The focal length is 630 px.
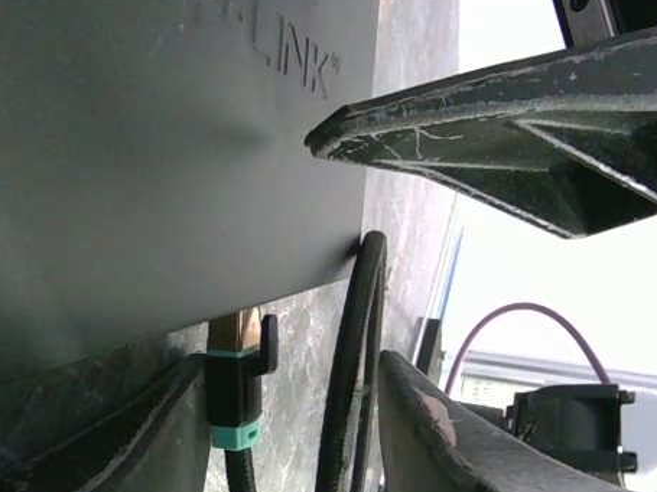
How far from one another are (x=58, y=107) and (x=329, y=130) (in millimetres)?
59

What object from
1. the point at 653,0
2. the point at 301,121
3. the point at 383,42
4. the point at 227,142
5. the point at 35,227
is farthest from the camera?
the point at 383,42

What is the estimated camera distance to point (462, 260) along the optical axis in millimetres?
752

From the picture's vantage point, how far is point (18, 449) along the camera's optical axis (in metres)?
0.093

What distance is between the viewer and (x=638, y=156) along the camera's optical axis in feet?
0.442

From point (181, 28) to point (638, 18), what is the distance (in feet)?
0.421

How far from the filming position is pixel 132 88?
76 millimetres

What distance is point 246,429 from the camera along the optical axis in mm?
133

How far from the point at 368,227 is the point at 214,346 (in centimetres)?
17.7

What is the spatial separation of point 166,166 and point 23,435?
0.049m

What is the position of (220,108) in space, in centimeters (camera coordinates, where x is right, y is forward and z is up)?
(-1.7, 9.9, 2.1)

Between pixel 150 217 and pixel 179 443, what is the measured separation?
0.044m

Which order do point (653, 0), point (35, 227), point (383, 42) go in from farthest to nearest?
point (383, 42), point (653, 0), point (35, 227)

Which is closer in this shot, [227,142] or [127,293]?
[127,293]

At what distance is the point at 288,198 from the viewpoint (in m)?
0.132

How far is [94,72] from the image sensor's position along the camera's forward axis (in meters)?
0.069

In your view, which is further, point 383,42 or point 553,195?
point 383,42

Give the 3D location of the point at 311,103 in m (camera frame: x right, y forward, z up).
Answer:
(-0.004, 0.141, 0.032)

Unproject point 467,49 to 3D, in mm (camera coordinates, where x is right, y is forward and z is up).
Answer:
(127, 594, 180)

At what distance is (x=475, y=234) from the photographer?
0.731 metres

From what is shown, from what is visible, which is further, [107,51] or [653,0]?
[653,0]

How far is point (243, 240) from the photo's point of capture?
0.370 feet

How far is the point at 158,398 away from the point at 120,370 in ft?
0.049
